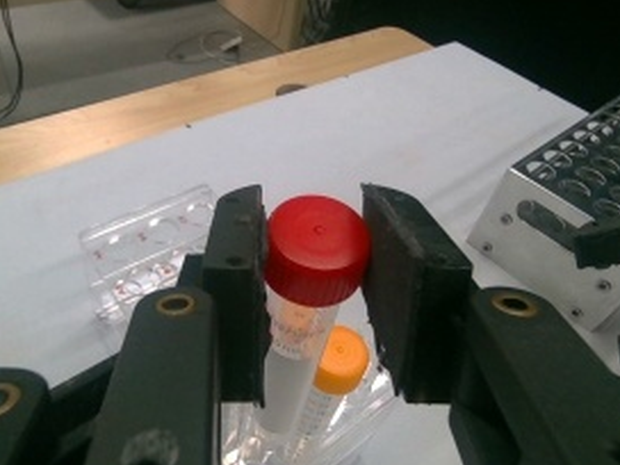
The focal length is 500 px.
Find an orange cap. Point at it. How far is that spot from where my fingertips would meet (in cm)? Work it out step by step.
Where the fingertips would meet: pixel (307, 249), depth ≈ 11.2 cm
Orange cap: pixel (345, 363), depth ≈ 16.0 cm
Ahead = object depth - fingertip depth = 16.0 - 11.2 = 4.8 cm
Right of the fingertips ≈ 1.7 cm
Down from the fingertips ≈ 4.0 cm
Distance = √(ahead² + right² + down²) = √(4.8² + 1.7² + 4.0²) = 6.5 cm
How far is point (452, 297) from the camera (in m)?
0.075
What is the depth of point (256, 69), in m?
0.578
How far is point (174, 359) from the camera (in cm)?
6.0
